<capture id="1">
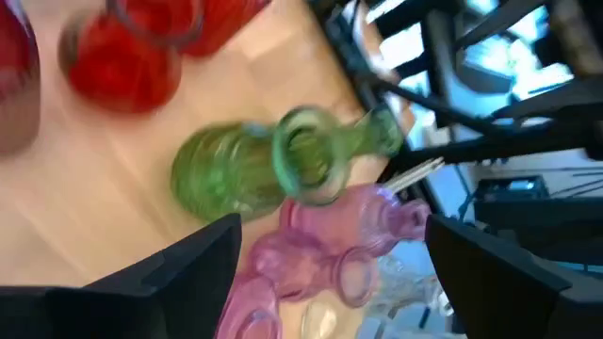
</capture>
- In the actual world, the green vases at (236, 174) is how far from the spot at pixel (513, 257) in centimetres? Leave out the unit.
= 13.6
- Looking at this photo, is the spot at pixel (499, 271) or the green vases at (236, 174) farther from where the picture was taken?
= green vases at (236, 174)
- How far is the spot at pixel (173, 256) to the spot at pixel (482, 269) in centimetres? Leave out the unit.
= 7.6
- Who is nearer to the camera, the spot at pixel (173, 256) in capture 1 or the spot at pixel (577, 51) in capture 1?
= spot at pixel (173, 256) in capture 1
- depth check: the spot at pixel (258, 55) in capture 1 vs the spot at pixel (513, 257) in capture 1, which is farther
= spot at pixel (258, 55) in capture 1
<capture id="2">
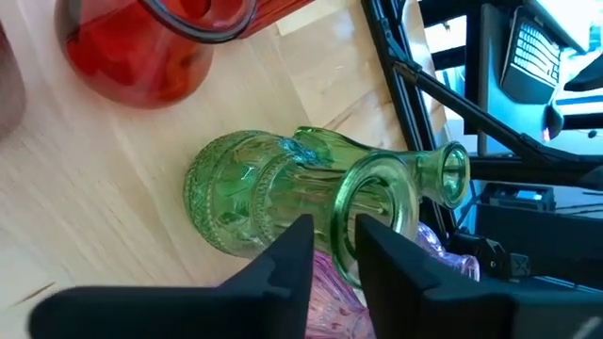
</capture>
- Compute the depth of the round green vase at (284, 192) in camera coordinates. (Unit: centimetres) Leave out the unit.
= 12.3
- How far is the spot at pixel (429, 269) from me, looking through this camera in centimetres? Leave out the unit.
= 6.5
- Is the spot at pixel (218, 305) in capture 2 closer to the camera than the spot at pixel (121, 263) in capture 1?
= yes
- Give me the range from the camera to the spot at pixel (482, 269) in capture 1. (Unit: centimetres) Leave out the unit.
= 7.7
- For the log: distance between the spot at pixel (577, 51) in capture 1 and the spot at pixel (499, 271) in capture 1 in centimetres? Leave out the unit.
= 21.7
